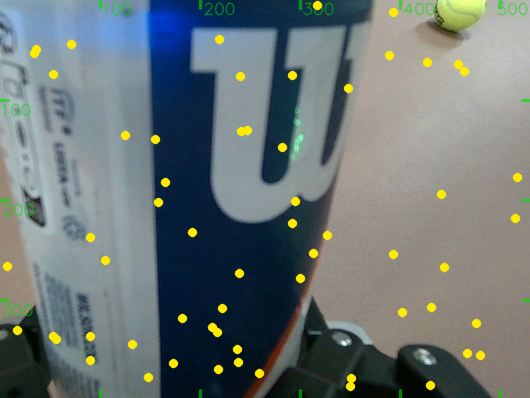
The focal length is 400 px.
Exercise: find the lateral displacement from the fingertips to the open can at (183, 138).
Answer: Right: 0.3 inches
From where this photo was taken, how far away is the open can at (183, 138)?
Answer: Approx. 2.5 inches
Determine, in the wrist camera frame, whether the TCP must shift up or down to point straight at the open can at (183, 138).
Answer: Up
